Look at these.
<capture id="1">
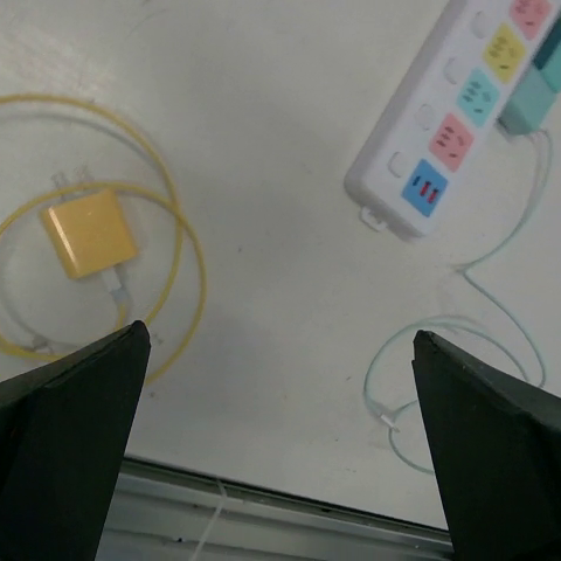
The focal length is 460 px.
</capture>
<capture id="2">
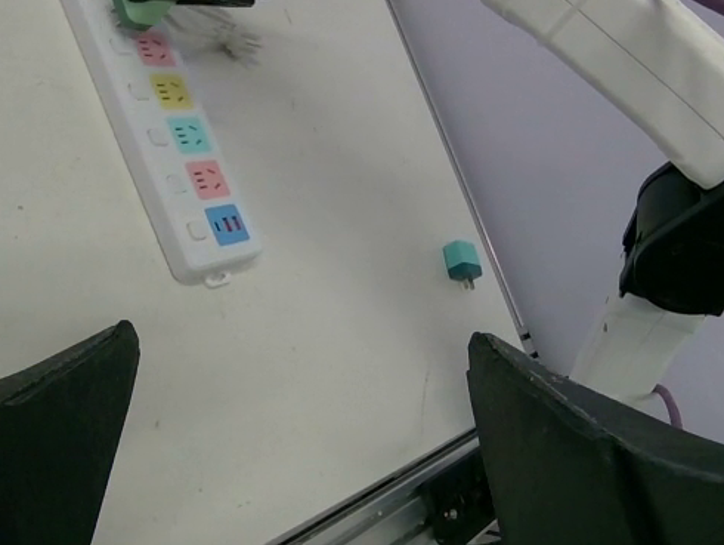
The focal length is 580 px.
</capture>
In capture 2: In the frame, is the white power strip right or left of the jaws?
Left
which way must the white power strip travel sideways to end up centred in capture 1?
Left
